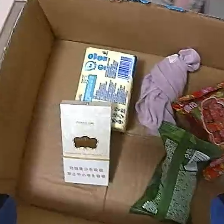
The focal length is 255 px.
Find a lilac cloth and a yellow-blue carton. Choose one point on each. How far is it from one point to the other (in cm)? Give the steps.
Lilac cloth: at (168, 86), depth: about 30.2 cm
Yellow-blue carton: at (108, 86), depth: about 29.1 cm
Offset across the image: about 7.3 cm
Depth offset = 30.2 - 29.1 = 1.1 cm
Straight-line distance = sqrt(offset across the image^2 + depth offset^2) = sqrt(7.3^2 + 1.1^2) = 7.4 cm
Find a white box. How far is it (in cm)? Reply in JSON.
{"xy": [86, 148], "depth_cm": 28.6}
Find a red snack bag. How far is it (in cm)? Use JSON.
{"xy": [214, 127], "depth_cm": 29.5}
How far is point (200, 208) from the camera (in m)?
0.308
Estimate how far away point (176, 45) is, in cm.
31.0
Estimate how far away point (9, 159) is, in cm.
28.8
